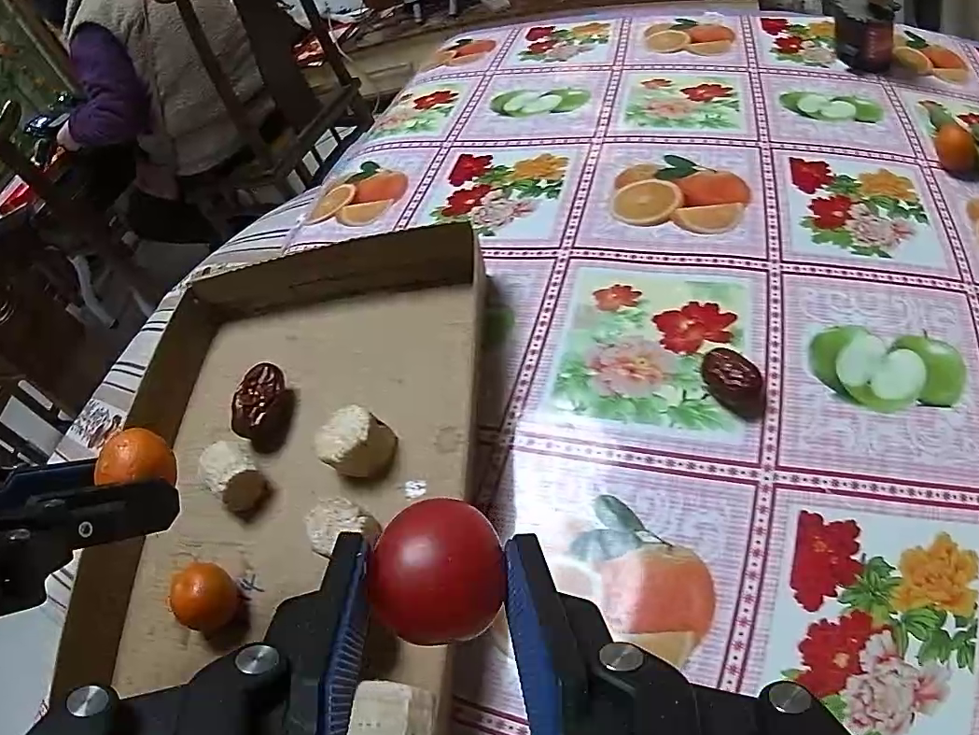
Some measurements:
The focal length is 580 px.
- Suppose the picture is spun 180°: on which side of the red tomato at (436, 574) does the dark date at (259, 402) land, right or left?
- right
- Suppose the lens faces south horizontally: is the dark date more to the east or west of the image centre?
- east
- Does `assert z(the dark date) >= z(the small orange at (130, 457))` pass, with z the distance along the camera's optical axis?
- yes
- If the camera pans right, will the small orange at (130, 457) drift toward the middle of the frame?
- no
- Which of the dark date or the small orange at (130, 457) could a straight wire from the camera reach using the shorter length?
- the small orange
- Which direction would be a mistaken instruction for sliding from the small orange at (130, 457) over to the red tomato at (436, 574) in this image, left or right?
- left
